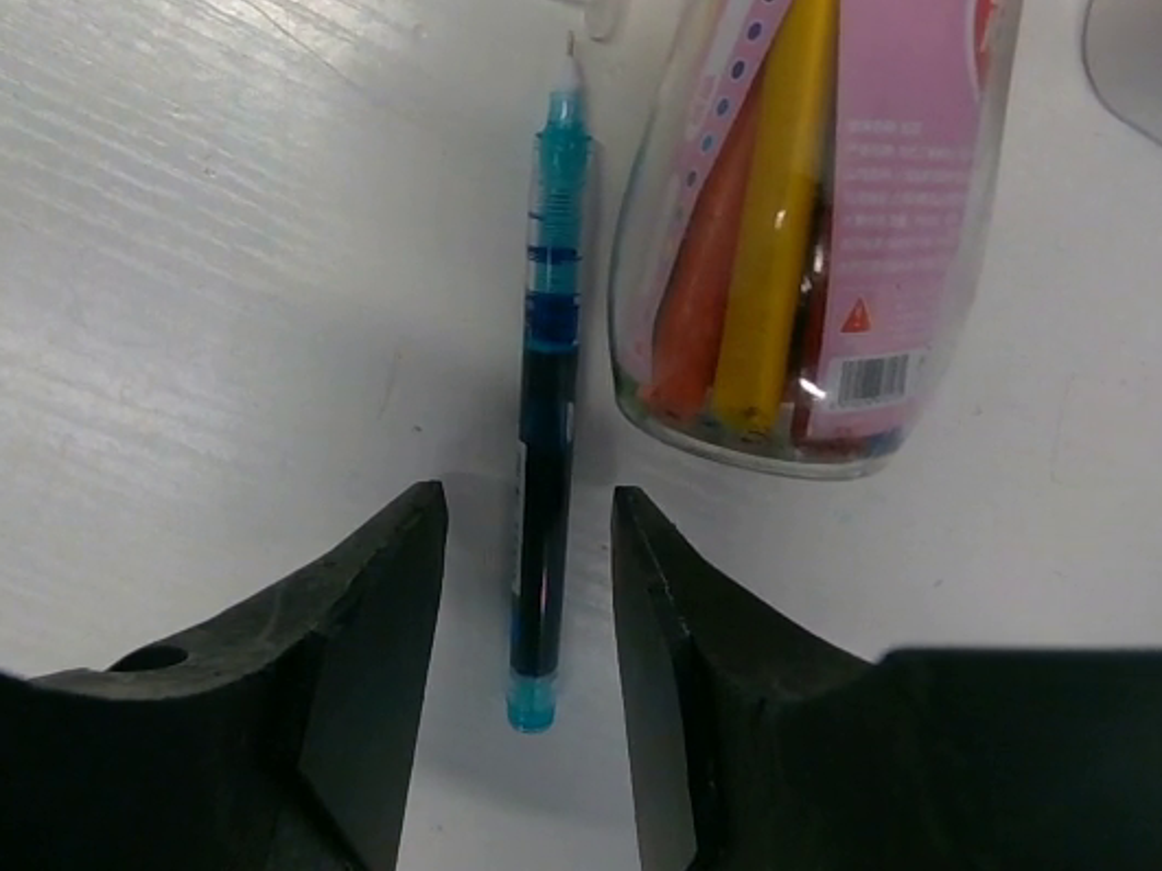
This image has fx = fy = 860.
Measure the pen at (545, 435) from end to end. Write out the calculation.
Actual size ≈ 12.3 cm
Opposite edges: (529, 732), (567, 48)
Size in the image = √((567 − 529)² + (732 − 48)²) = 685 px
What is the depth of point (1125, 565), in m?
0.179
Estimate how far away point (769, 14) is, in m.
0.101
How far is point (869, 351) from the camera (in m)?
0.107
